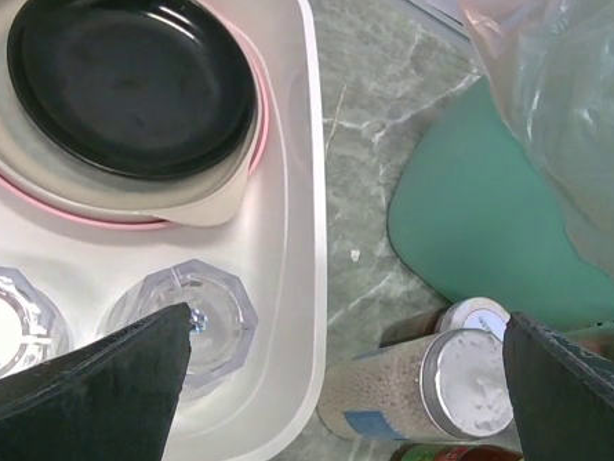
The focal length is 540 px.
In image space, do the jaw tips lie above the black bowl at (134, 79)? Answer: No.
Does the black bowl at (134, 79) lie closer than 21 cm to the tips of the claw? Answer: No.
